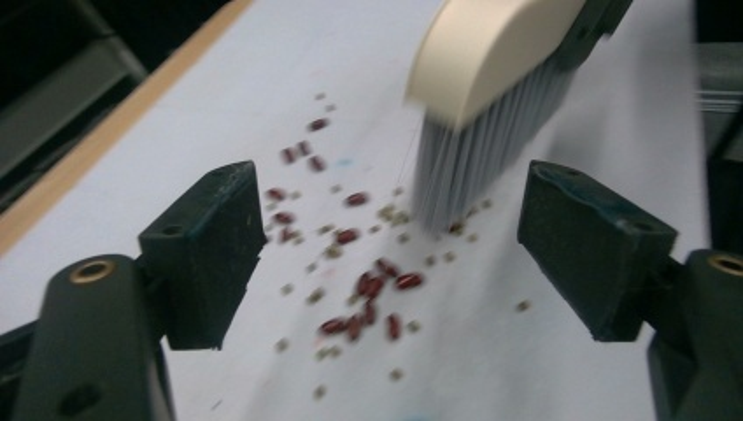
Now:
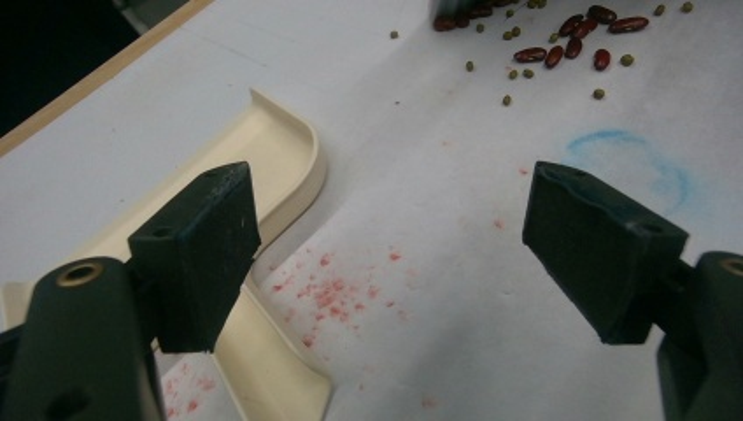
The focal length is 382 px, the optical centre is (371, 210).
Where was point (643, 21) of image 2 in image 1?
[421, 277]
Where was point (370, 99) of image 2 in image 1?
[190, 403]
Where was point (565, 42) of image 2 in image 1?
[362, 305]
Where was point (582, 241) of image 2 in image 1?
on the gripper
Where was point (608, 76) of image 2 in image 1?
[402, 347]
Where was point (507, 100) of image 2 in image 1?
[320, 394]
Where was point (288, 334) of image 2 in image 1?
out of view
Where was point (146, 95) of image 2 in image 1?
out of view
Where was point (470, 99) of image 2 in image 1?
[287, 392]
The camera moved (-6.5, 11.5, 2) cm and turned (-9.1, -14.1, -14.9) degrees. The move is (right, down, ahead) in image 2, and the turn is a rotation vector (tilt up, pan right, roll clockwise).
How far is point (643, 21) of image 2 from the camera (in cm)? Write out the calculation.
In image 1: (421, 277)
Lens distortion: small
Corrected for the turn = (421, 277) rotated by (9.1, 14.1, 14.9) degrees = (507, 242)
Parallax in y = 242 - 21 = 221 px
Pixels from centre = 242 - 210 = 32 px
Depth = (focal length * move down - pixels from centre * move ahead) / parallax = (382 * 11.5 - 32 * 2) / 221 = (4393 - 64) / 221 = 4329 / 221 = 19.6 cm
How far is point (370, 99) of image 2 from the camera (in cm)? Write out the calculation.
In image 1: (190, 403)
Lens distortion: small
Corrected for the turn = (190, 403) rotated by (9.1, 14.1, 14.9) degrees = (271, 286)
Parallax in y = 286 - 99 = 187 px
Pixels from centre = 286 - 210 = 76 px
Depth = (focal length * move down - pixels from centre * move ahead) / parallax = (382 * 11.5 - 76 * 2) / 187 = (4393 - 152) / 187 = 4241 / 187 = 22.7 cm
